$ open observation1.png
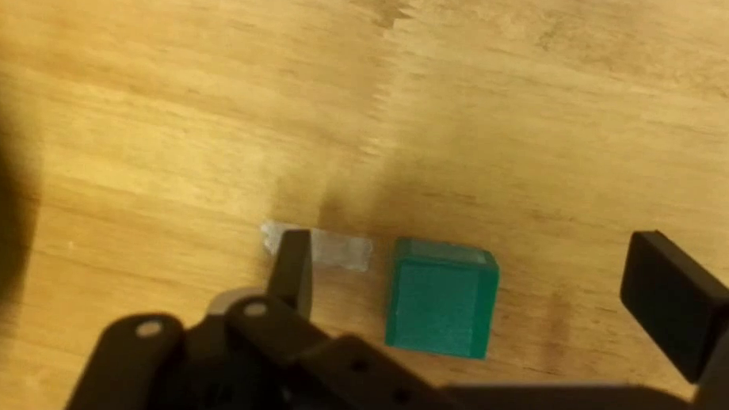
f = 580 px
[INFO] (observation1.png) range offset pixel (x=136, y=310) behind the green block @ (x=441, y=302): 3 centimeters
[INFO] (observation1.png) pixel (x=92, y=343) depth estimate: 22 centimeters
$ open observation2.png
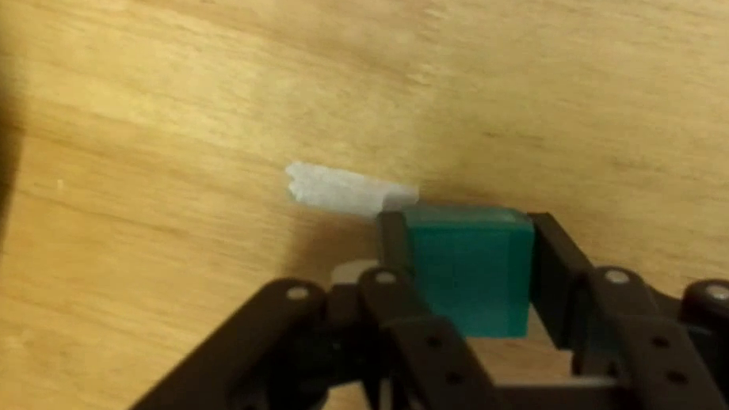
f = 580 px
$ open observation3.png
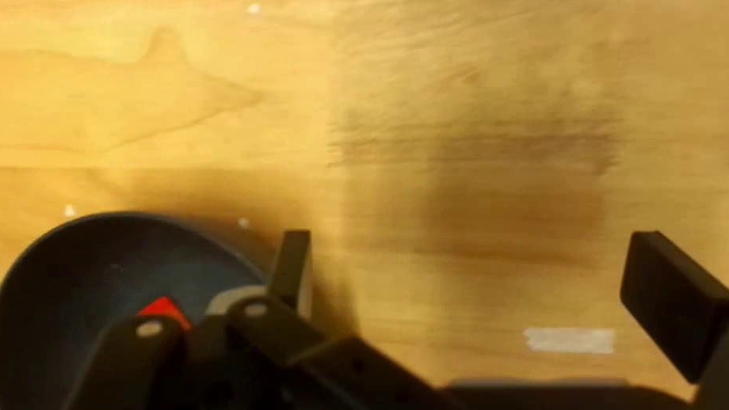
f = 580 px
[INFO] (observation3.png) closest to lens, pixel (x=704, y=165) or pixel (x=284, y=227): pixel (x=704, y=165)
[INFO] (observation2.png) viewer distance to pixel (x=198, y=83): 17 centimeters
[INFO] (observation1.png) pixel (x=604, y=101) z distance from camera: 19 centimeters
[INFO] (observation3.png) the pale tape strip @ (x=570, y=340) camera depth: 27 centimeters
